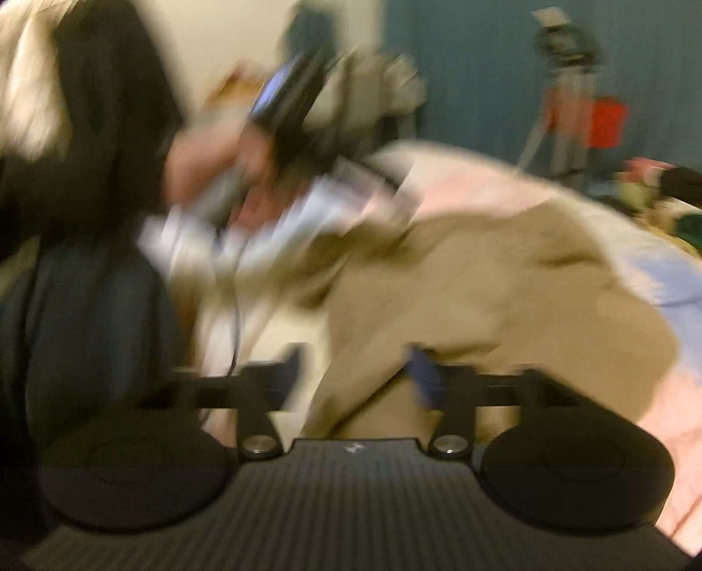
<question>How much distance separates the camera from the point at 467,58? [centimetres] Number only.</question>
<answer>143.0</answer>
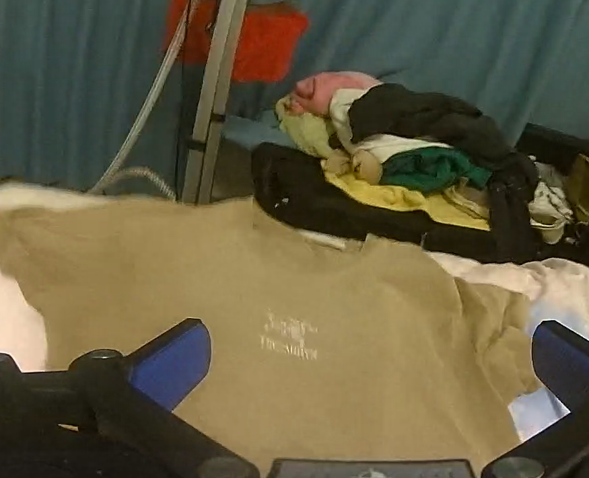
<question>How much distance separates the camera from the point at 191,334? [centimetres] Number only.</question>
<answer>12.4</answer>
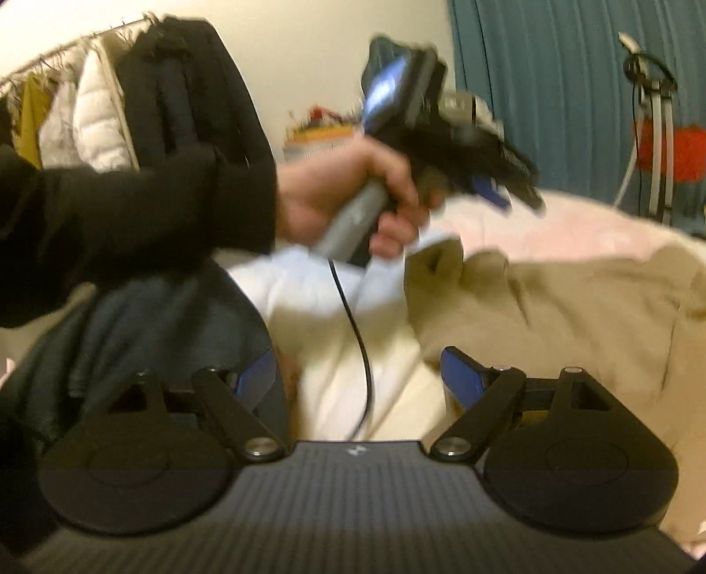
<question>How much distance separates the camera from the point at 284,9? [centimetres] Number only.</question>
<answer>117.0</answer>
